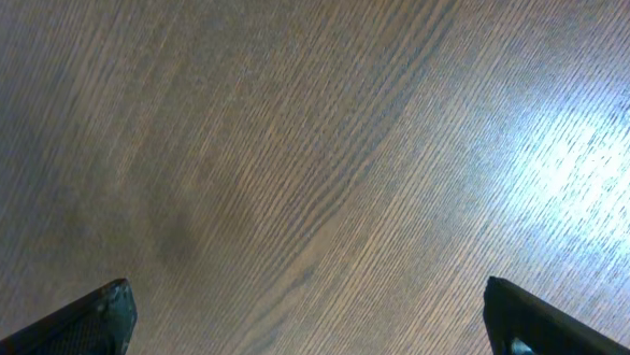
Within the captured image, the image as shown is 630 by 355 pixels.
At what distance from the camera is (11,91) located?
0.214 m

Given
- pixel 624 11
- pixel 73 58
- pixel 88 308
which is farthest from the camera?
pixel 73 58

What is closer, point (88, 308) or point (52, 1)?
point (88, 308)

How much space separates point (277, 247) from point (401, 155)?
92mm

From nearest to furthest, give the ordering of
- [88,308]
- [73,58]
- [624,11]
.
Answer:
[88,308] → [624,11] → [73,58]

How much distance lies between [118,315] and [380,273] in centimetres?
15.5

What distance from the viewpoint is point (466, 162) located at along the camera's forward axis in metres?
0.202

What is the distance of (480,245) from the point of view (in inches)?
8.16

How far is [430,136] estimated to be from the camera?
20.2 cm

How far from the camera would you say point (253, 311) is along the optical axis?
220mm

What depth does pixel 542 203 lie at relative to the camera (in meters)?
0.203

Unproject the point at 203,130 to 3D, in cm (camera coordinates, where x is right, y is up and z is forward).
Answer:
(-6.8, 2.8, 20.9)

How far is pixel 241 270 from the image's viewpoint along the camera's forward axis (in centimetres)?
21.7

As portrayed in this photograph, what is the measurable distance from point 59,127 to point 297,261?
0.174 metres

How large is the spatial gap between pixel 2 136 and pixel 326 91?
0.212 metres

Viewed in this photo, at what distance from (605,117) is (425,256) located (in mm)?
124

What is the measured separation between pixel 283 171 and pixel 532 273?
0.516ft

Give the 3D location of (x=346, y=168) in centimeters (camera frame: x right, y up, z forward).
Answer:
(1.8, 0.5, 20.7)

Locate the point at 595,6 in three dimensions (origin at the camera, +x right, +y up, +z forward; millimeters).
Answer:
(149, 91, 189)

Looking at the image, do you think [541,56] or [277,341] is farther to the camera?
[277,341]

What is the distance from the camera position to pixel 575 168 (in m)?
0.199

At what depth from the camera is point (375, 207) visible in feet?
0.683

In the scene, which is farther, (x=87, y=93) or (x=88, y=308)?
(x=87, y=93)
